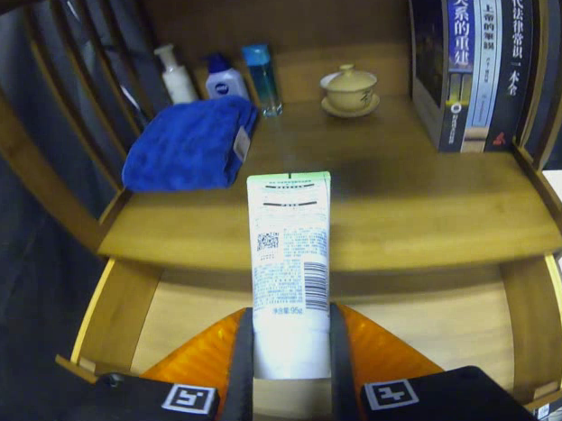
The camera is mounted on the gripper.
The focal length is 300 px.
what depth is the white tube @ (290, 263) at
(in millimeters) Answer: Approx. 150mm
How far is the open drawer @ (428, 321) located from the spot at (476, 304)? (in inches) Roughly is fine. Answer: Approx. 3in
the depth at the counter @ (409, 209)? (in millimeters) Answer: Approx. 290mm
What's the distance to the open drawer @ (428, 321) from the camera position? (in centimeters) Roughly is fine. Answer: Approx. 31cm
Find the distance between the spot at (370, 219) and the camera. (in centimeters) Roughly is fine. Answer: Approx. 30cm
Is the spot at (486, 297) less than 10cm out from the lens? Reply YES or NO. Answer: NO
